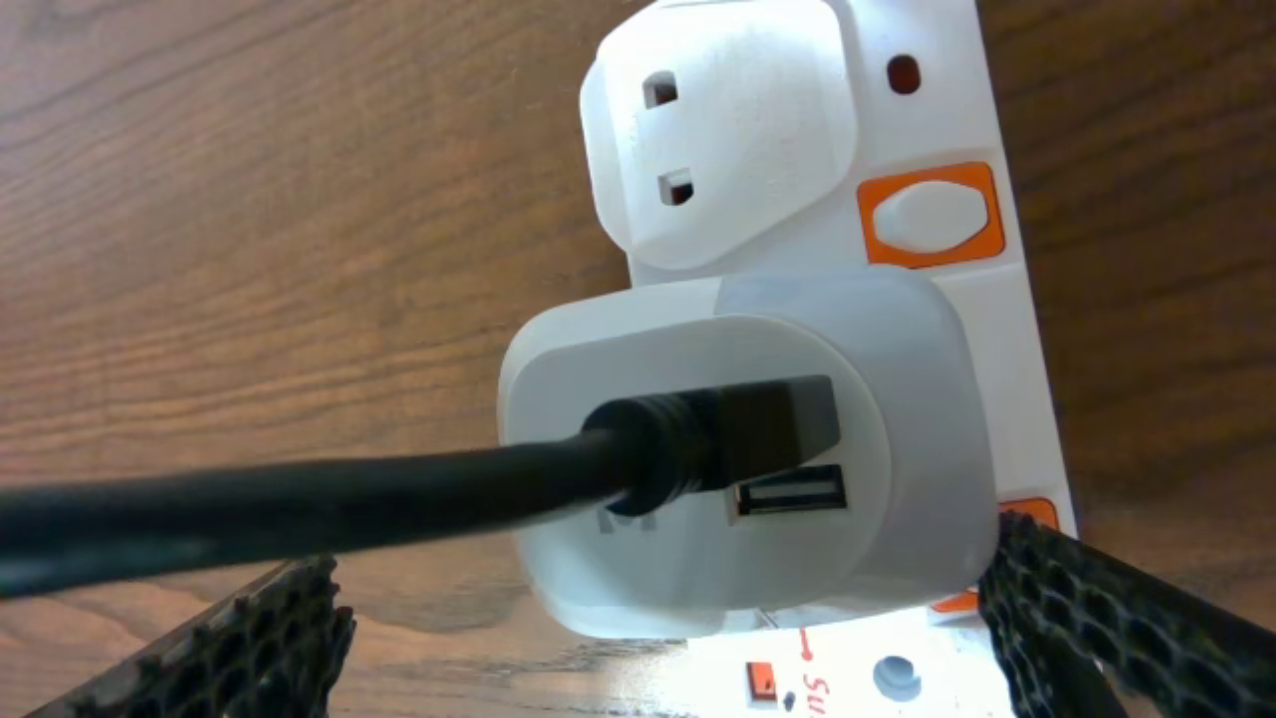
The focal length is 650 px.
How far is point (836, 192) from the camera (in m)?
0.11
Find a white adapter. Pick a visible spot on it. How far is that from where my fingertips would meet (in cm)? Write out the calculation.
Where the fingertips would meet: at (630, 594), depth ≈ 9.5 cm
White adapter: at (794, 152), depth ≈ 10.6 cm
Forward = object depth - fingertip depth = 10.6 - 9.5 = 1.1 cm
Right of the fingertips ≈ 2.7 cm
Down from the fingertips ≈ -6.8 cm
Straight-line distance = sqrt(forward^2 + right^2 + down^2) = sqrt(1.1^2 + 2.7^2 + (-6.8)^2) = 7.4 cm
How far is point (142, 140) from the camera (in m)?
0.23
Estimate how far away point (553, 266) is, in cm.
16.1
